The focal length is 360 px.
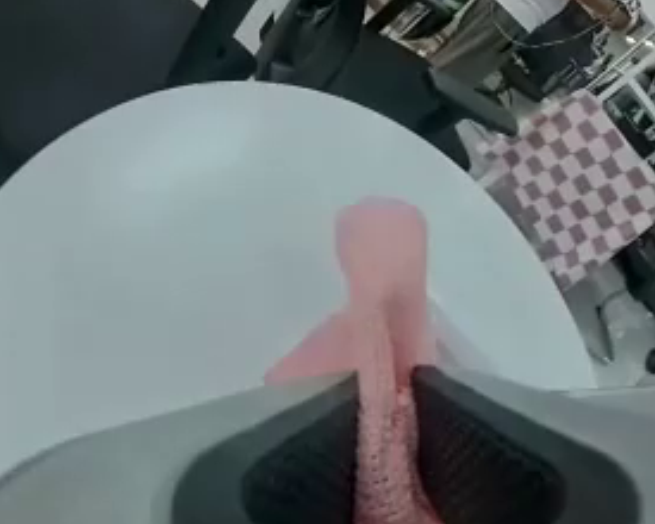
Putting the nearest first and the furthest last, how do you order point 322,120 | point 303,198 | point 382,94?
point 303,198 < point 322,120 < point 382,94

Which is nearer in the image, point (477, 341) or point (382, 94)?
point (477, 341)

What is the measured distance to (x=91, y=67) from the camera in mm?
429

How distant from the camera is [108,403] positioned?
0.458 ft

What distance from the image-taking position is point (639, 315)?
222.3 cm

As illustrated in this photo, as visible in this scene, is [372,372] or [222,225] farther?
[222,225]

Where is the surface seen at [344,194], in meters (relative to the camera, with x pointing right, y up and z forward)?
(0.011, 0.049, 0.260)

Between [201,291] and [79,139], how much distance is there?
0.103 meters

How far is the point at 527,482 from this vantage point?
6.4cm

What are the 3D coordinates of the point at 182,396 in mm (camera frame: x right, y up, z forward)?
(-64, -60, 157)

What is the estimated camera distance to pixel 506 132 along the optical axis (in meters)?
0.623

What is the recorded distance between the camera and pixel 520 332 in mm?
299

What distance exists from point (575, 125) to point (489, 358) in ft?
4.522

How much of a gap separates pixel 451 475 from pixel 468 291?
21.2cm

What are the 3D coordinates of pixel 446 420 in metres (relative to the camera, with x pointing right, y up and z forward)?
(0.031, -0.044, 0.093)

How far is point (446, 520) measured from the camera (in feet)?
0.328

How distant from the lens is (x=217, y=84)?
9.29 inches

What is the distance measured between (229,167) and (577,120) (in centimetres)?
148.2

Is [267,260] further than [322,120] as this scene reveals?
No

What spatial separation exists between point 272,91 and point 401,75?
0.783m

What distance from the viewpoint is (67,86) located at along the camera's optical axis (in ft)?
1.320

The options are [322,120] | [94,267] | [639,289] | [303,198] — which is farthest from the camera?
[639,289]

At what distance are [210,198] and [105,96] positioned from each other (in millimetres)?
377
